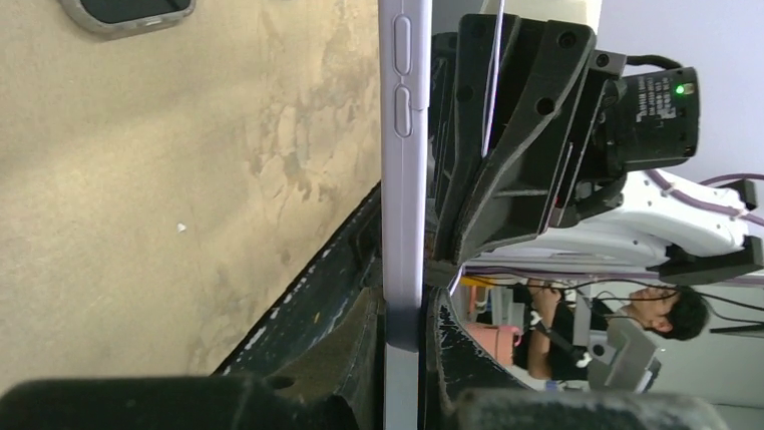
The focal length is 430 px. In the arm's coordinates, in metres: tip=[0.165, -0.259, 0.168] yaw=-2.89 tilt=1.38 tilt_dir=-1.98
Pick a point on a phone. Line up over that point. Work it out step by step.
Phone: at (119, 8)
Spot straight below the gripper: (74, 281)
Gap right in the image ~ 0.006 m
Gap up in the image ~ 0.132 m
Image right, in the arm's axes = (cos(yaw), sin(yaw)) = (cos(-2.89), sin(-2.89)) = (-0.969, -0.249)
Image up, in the arm's axes = (-sin(yaw), cos(yaw)) = (0.249, -0.969)
Move = gap right * image right + gap up * image up = 0.006 * (-0.969, -0.249) + 0.132 * (0.249, -0.969) = (0.027, -0.129) m
New position = tip + move = (0.165, -0.259) + (0.027, -0.129) = (0.192, -0.388) m
Length of the move = sqrt(0.027**2 + (-0.129)**2) = 0.132 m
Lined up already (within 0.02 m)? 0.132 >= 0.02, so no
